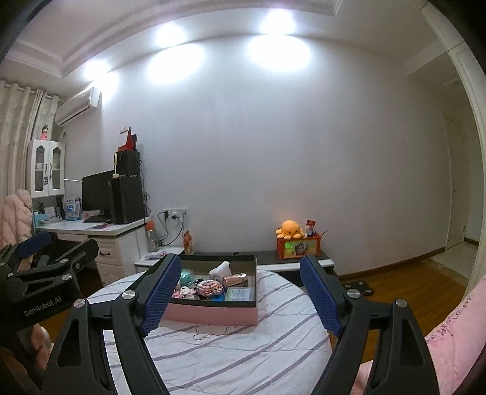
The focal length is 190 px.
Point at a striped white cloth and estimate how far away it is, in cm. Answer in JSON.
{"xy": [281, 355], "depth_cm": 21.9}
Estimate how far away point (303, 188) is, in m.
1.50
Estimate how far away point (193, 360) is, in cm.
21.4
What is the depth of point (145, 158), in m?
1.53
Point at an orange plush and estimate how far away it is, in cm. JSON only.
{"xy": [291, 231], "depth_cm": 133.8}
